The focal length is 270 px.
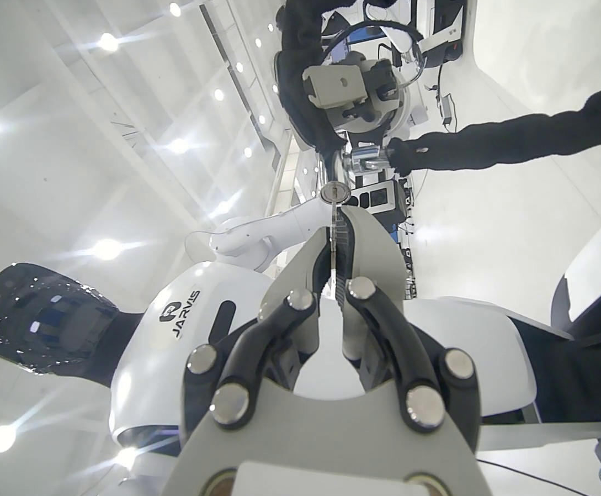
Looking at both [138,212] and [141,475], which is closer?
[141,475]

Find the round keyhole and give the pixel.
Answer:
[333, 193]

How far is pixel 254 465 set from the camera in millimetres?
53

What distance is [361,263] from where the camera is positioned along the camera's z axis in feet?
0.326

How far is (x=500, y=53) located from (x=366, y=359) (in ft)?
2.003

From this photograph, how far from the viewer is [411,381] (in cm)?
6.4

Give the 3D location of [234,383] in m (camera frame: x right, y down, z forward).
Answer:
(-0.015, 0.033, 0.067)

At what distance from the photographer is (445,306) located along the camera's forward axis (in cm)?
44.1

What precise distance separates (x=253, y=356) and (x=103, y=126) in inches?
162.96

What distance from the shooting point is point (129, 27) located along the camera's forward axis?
10.953 feet

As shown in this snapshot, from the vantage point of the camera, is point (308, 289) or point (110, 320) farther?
point (110, 320)

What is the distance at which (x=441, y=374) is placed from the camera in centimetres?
6.9

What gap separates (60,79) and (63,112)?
14.30 inches

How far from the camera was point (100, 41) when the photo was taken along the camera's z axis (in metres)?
3.054

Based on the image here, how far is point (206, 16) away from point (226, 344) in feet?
20.566

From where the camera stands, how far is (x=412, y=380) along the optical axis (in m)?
0.064

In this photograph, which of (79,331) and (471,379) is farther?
(79,331)

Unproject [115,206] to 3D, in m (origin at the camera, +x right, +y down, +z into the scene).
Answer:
(-2.257, -0.502, 3.338)

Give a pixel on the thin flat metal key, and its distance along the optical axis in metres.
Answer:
(331, 247), 0.113 metres
